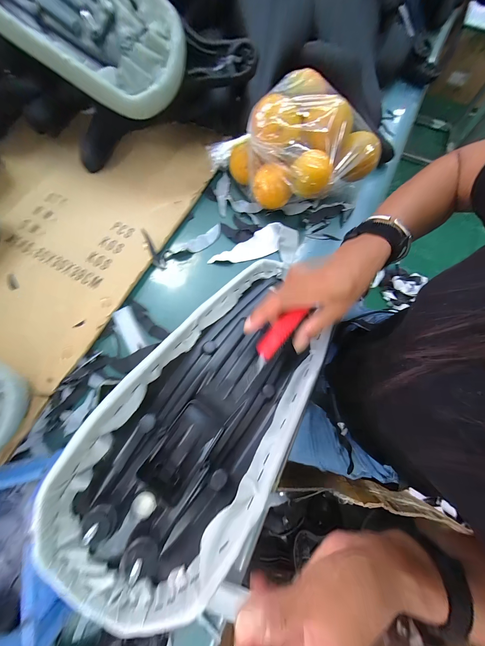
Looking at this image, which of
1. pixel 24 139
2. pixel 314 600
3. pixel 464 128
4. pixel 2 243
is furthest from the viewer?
pixel 464 128

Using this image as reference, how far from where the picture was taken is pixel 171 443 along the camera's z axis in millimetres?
228

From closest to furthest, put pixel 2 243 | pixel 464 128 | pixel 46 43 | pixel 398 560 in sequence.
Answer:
pixel 398 560 → pixel 46 43 → pixel 2 243 → pixel 464 128

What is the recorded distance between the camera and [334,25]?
15.66 inches

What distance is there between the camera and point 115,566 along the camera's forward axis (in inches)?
8.77

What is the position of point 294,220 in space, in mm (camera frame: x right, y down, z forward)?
(100, -196, 430)

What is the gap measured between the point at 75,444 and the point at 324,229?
46.7 cm

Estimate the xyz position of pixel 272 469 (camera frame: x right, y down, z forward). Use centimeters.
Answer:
(2.8, 14.0, 21.4)

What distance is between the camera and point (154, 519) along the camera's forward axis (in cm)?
22.1

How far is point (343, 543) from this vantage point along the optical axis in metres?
0.191

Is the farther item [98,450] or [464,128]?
[464,128]

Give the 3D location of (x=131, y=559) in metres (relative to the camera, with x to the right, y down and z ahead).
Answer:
(-0.094, 0.200, 0.190)

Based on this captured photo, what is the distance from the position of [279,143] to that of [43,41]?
334mm

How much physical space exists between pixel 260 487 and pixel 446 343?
0.646ft

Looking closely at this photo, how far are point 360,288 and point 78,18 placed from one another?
1.639 ft

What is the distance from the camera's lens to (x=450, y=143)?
1.753m

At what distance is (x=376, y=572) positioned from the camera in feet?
0.551

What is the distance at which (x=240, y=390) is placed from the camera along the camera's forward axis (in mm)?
257

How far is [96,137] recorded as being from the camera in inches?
14.97

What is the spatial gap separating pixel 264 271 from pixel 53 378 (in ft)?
1.118

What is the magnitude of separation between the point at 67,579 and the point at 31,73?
27.70 inches

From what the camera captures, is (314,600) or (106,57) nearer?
(314,600)

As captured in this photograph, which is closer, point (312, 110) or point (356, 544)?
point (356, 544)
